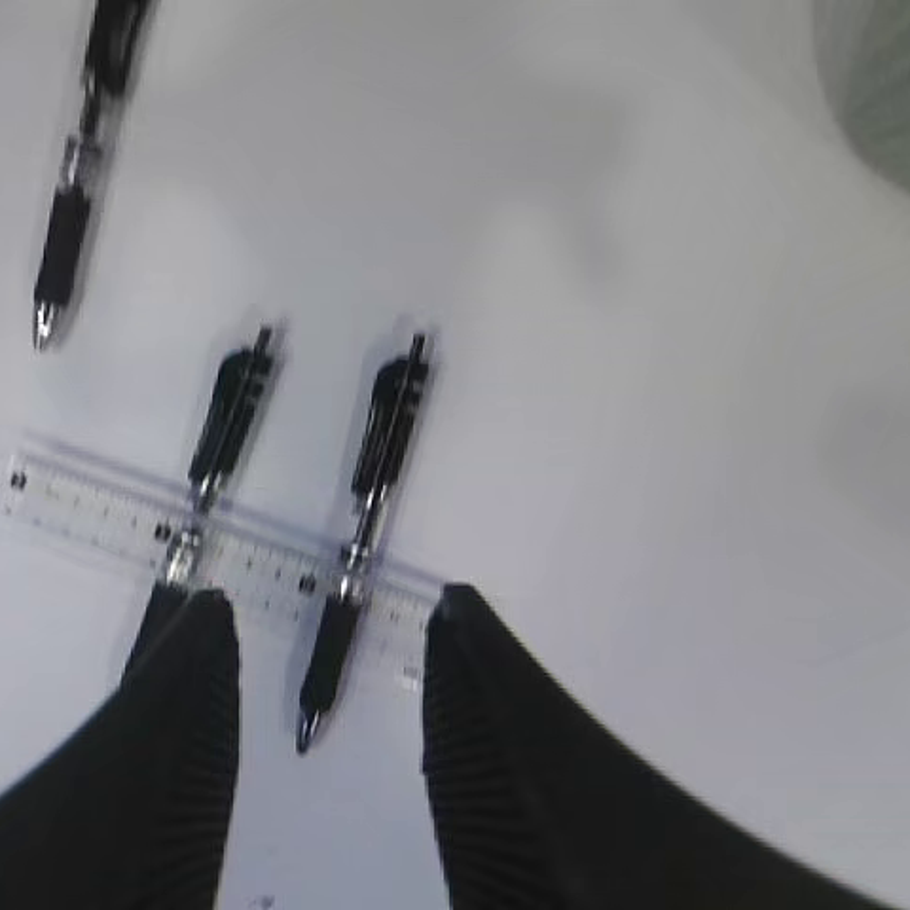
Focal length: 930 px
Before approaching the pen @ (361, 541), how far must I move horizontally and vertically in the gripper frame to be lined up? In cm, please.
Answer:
Shift 1.4 cm right and 8.9 cm down.
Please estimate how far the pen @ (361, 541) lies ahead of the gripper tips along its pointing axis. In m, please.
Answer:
Still 0.160 m.
